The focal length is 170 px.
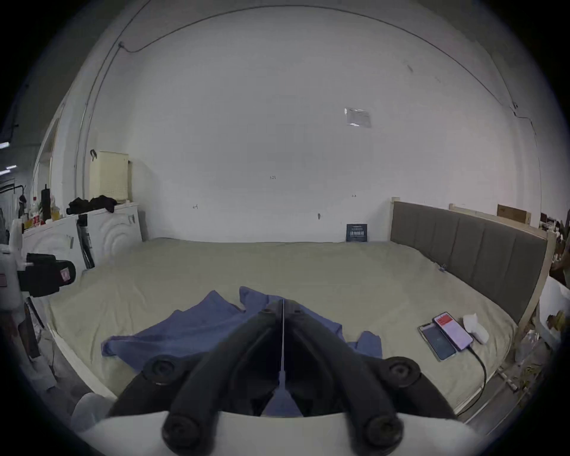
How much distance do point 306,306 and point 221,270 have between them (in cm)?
43.6

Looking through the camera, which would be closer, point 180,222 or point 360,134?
point 360,134

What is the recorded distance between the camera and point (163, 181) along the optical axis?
1182 mm

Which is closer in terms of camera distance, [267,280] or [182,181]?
[267,280]

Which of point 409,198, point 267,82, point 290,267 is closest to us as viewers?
point 290,267

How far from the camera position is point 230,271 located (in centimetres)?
73.3

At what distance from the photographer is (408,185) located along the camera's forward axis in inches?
45.06

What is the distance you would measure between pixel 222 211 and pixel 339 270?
0.932 m

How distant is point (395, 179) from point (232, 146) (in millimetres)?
1301

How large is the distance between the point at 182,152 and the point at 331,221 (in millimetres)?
1327

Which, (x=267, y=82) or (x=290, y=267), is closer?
(x=290, y=267)

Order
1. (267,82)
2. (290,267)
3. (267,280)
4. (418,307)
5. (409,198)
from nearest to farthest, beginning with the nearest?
(418,307) < (267,280) < (290,267) < (267,82) < (409,198)

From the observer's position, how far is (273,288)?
0.607 m

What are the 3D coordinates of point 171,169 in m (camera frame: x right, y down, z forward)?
(-0.960, -0.501, 1.159)

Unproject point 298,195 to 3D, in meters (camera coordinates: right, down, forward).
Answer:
(0.096, -0.238, 1.192)

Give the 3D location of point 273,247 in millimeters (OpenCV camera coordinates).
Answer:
(-71, 122, 1057)

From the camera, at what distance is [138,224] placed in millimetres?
1124

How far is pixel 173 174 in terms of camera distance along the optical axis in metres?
1.169

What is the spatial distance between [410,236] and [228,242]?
1230 mm

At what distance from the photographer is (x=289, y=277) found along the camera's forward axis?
685 mm

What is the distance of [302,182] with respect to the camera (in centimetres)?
117.1

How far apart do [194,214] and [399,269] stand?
1431 mm

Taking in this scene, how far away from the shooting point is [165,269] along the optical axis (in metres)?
0.688
